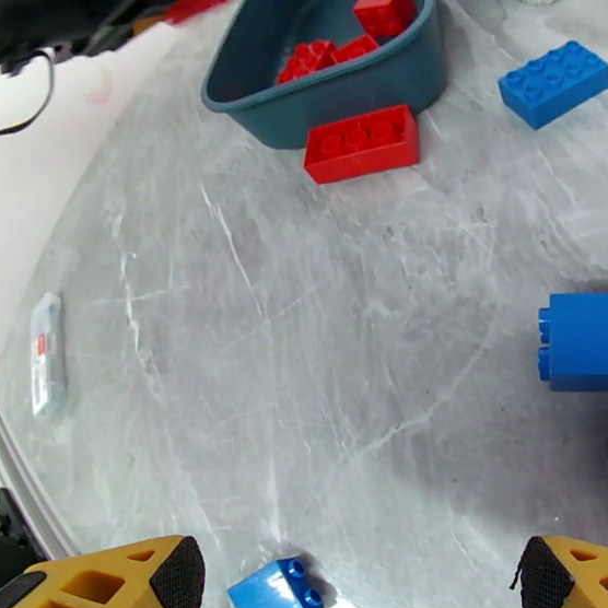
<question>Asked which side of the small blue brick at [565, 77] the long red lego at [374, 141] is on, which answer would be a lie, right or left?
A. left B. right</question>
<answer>B</answer>
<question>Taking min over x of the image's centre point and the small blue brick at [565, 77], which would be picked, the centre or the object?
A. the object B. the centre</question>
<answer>B</answer>
